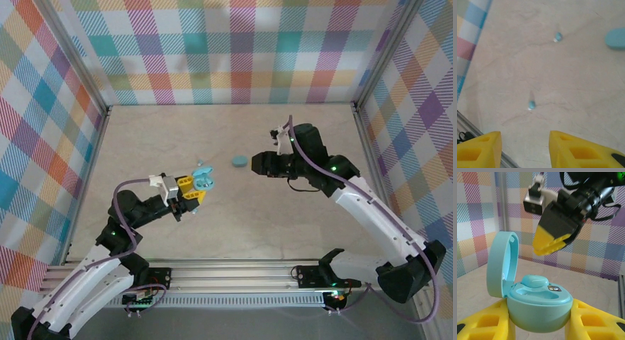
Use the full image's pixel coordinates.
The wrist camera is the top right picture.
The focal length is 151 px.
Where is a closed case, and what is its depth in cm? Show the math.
Location: (622, 38)
Edge pixels: (622, 28), (622, 50)
Span in pixels = 50 - 28 = 22 px
Real span ≈ 4.4 cm
Distance = focal length · real span / span in pixels = 151 · 4.4 / 22 = 30.2 cm
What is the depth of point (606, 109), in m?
0.312
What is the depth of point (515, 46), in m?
0.535
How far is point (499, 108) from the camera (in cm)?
52.0
